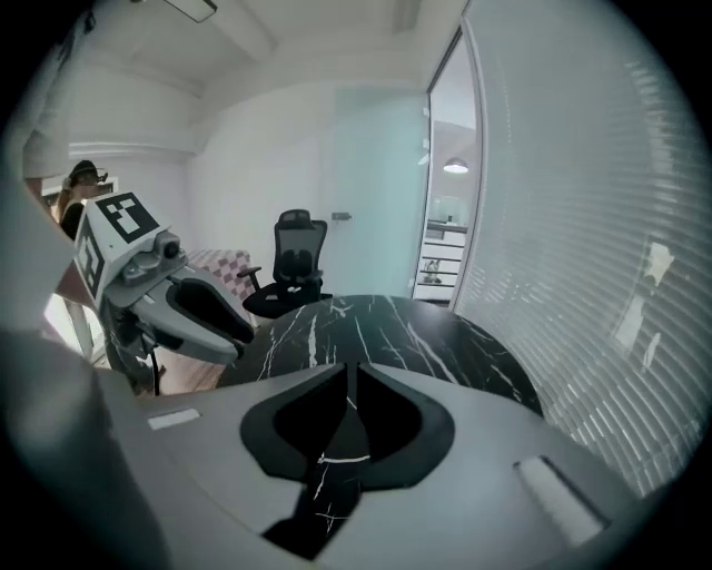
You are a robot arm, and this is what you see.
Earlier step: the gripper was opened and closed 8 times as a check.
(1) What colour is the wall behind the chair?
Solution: White.
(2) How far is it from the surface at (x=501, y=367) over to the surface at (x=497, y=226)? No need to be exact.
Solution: approx. 52 cm
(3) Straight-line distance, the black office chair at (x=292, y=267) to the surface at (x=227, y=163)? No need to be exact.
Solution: approx. 161 cm
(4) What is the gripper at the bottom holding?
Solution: Nothing.
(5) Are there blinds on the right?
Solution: Yes, there are.
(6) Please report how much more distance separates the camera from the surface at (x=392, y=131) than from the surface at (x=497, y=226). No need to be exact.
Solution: approx. 73 cm
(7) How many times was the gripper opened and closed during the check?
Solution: It was opened and closed 8 times.
